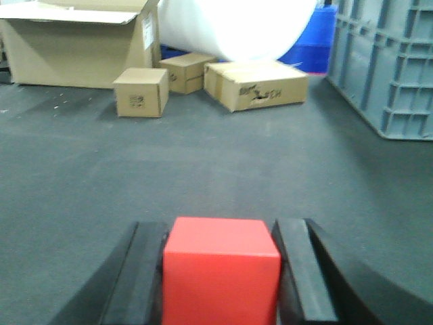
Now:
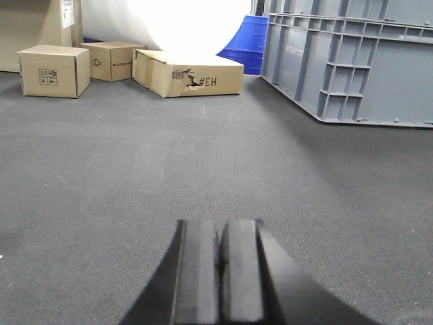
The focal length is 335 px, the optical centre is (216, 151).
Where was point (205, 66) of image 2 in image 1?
[270, 80]
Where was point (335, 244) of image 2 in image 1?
hidden
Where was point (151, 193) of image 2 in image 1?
hidden
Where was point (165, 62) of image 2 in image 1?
[233, 81]
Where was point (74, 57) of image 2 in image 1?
[157, 84]
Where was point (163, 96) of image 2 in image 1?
[231, 111]
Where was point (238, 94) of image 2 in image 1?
[302, 102]
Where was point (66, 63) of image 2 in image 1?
[151, 90]
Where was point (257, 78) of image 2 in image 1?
[323, 78]
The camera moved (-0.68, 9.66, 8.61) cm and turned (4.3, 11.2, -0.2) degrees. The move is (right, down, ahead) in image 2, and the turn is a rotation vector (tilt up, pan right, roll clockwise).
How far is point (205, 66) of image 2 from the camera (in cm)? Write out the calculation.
Same point in image 1: (270, 80)
Lens distortion: small
Corrected for the turn = (270, 80) rotated by (-4.3, -11.2, 0.2) degrees = (204, 107)
Shift in y = 107 − 66 = 41 px
Pixels from centre = 107 − 151 = -44 px
Depth = (focal length × move down − pixels from centre × move ahead) / shift = (335 × 9.66 − (-44) × 8.61) / 41 = (3236.1 − (-378.84)) / 41 = 3614.94 / 41 = 88.2 cm
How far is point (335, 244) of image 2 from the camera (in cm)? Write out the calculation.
Same point in image 1: hidden, so can't triangulate
Depth by eye ≈ 36.0 cm
